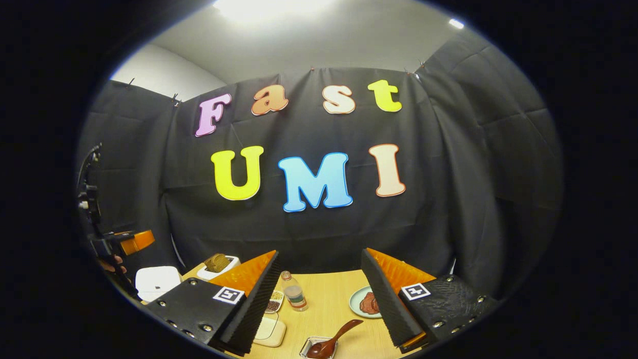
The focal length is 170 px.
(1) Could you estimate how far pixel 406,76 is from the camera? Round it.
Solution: 92 cm
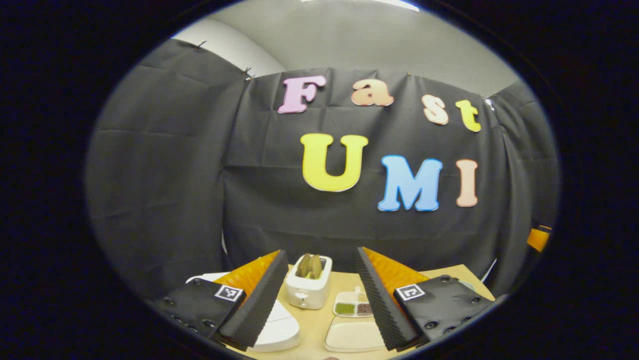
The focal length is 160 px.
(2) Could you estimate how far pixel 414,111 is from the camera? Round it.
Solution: 59 cm
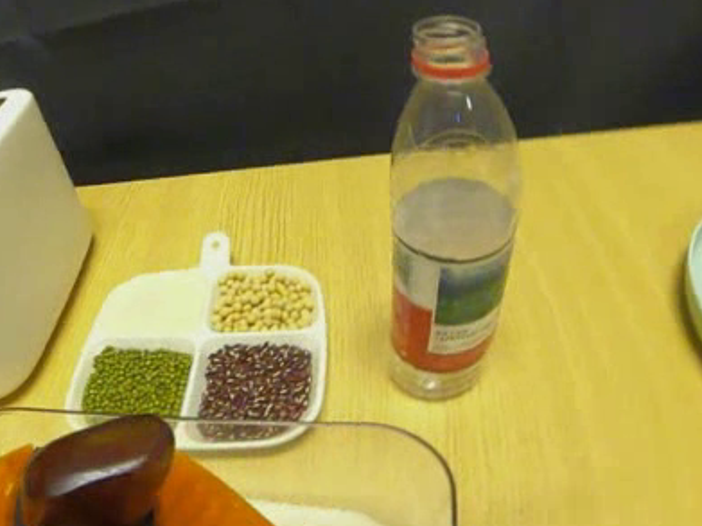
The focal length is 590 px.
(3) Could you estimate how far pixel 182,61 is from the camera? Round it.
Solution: 56 cm
